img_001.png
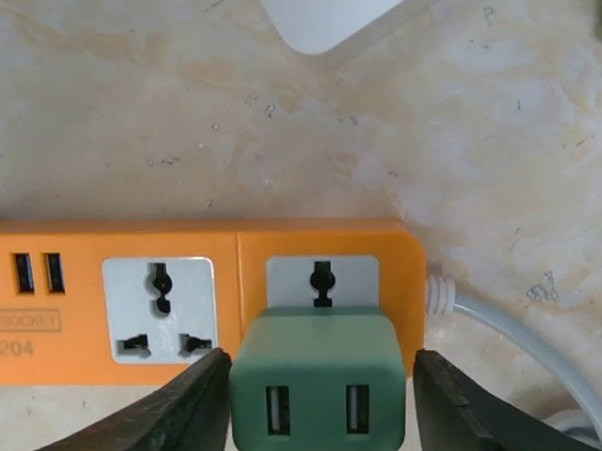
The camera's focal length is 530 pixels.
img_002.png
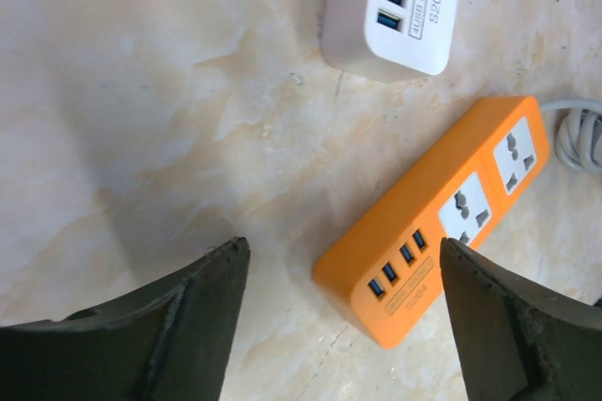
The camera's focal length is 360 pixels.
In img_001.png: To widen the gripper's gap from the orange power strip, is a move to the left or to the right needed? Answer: right
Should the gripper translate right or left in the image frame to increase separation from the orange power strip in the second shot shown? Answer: left
